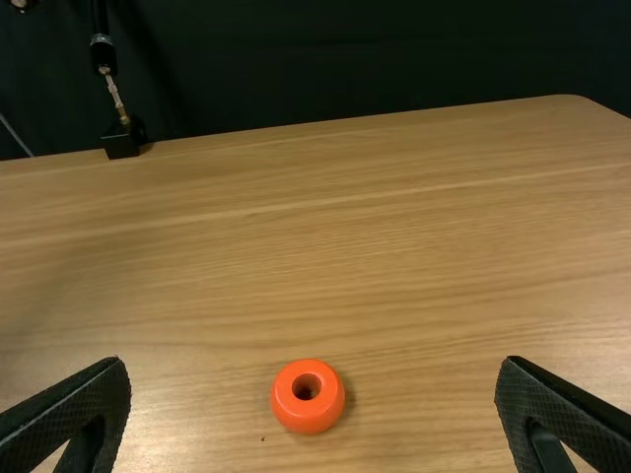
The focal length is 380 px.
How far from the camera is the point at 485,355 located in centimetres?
25.1

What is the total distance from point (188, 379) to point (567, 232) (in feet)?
1.11

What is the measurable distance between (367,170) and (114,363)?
40.2 cm

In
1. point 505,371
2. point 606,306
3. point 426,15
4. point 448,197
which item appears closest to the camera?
point 505,371

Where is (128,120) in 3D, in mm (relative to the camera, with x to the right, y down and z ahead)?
(-273, -178, 576)

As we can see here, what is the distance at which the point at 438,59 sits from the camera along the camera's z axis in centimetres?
62.6

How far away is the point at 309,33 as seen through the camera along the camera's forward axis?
0.61 m

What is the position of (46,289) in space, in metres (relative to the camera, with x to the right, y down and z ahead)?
(-0.239, 0.047, 0.345)

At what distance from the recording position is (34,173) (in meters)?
0.55

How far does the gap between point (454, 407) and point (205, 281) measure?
21.6cm

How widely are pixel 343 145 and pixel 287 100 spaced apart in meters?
0.20

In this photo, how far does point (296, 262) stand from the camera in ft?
1.12

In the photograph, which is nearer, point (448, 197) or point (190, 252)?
point (190, 252)

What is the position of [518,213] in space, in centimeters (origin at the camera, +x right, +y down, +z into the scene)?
(20.2, -2.4, 36.7)

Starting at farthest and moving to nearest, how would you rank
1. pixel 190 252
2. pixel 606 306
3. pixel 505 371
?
pixel 190 252 > pixel 606 306 > pixel 505 371

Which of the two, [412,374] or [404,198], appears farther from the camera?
[404,198]

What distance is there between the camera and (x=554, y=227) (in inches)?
13.63

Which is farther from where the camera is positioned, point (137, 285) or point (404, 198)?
point (404, 198)

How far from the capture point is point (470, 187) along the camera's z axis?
41.0 centimetres

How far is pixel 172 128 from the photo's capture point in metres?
0.70

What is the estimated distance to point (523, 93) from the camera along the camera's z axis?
0.66m

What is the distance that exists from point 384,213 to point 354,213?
3.0 cm
